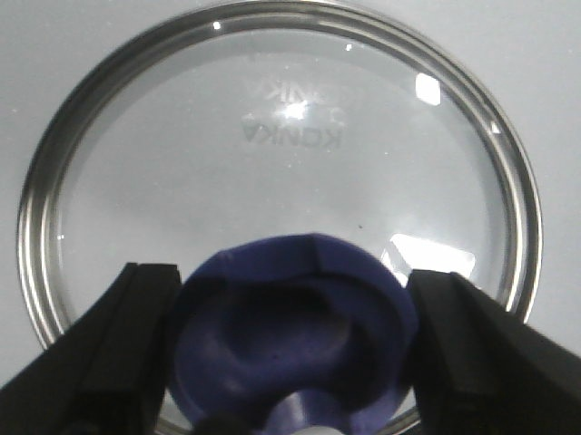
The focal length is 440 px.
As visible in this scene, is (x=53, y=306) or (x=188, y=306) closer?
(x=188, y=306)

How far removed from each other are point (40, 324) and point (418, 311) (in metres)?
0.131

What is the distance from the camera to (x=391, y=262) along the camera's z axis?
0.538 feet

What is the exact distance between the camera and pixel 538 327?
173 millimetres

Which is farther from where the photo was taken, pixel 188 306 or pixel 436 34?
pixel 436 34

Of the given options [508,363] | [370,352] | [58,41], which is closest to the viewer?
[508,363]

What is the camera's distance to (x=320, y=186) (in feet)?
0.517

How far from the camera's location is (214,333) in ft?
0.334

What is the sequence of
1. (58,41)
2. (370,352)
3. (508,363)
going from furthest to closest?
1. (58,41)
2. (370,352)
3. (508,363)

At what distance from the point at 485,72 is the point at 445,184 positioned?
0.040 m

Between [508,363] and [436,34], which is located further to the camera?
[436,34]

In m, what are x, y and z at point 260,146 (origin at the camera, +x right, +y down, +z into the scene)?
(-0.011, -0.018, 0.154)

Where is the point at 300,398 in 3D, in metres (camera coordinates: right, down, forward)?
(0.002, 0.045, 0.101)

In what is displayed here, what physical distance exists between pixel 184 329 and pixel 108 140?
0.082 m

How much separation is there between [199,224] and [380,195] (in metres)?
0.066

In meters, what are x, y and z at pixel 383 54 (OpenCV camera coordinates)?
(0.030, -0.047, 0.148)

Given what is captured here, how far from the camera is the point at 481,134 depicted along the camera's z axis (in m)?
0.155

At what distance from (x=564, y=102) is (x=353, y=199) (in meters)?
0.078

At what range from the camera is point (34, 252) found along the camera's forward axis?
15.5 cm

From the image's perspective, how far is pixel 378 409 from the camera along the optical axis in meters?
0.101

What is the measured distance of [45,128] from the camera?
5.90 inches

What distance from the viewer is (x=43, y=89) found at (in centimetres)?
14.7

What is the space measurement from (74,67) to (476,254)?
0.503ft
